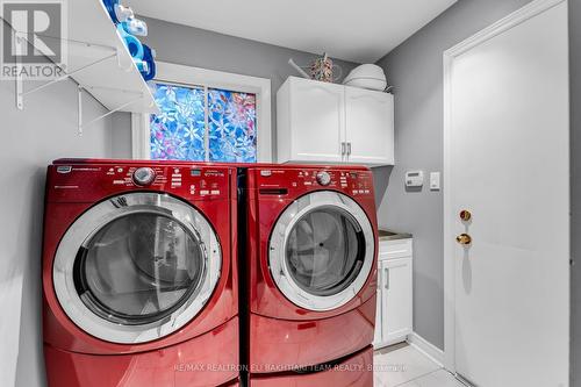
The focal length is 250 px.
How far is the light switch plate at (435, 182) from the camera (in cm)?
183.4
